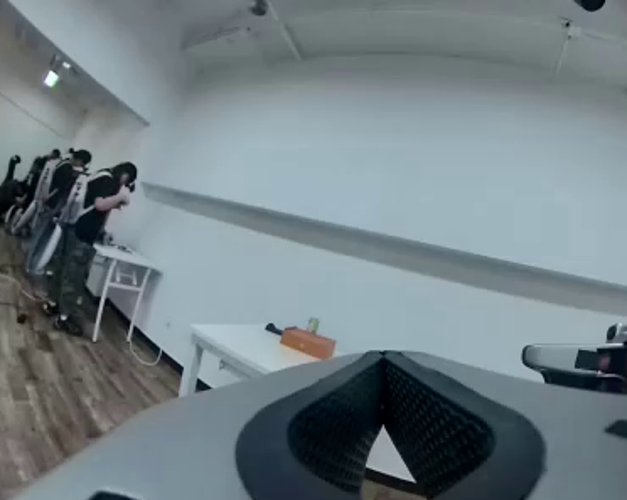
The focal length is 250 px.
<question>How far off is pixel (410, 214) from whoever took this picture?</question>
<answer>around 140 cm</answer>
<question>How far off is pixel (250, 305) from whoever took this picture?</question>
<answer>around 189 cm</answer>
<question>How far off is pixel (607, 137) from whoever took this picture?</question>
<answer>around 90 cm</answer>
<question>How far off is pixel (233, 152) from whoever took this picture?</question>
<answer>around 220 cm</answer>
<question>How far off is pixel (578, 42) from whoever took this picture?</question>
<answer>around 84 cm</answer>
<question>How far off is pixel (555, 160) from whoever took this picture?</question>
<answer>around 107 cm</answer>
